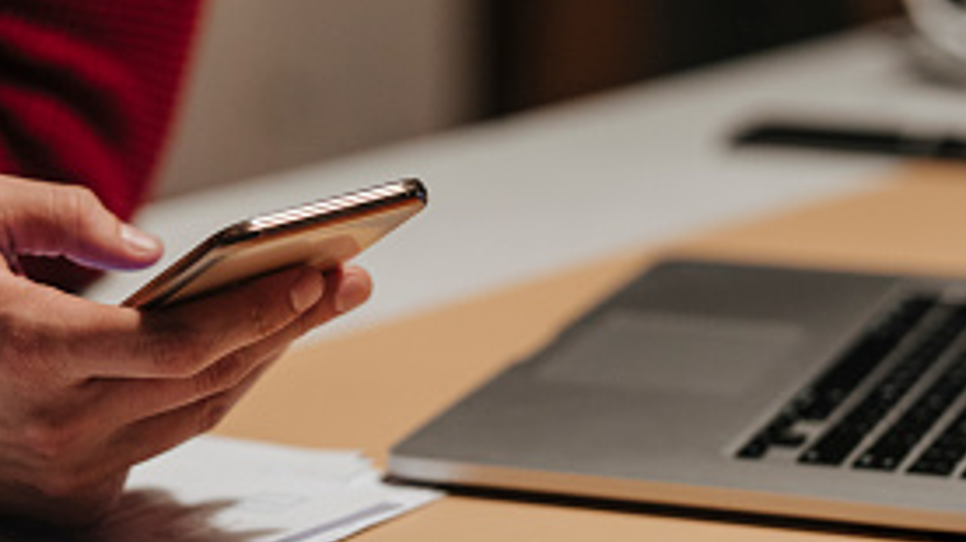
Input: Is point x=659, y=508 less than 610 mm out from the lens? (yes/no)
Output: No
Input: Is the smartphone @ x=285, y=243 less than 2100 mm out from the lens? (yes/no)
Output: Yes
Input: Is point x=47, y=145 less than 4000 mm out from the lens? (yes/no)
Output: Yes
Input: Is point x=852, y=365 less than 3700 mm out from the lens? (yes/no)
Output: Yes
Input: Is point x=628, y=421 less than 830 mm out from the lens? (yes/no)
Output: No
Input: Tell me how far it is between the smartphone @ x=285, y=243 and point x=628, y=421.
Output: 299 mm
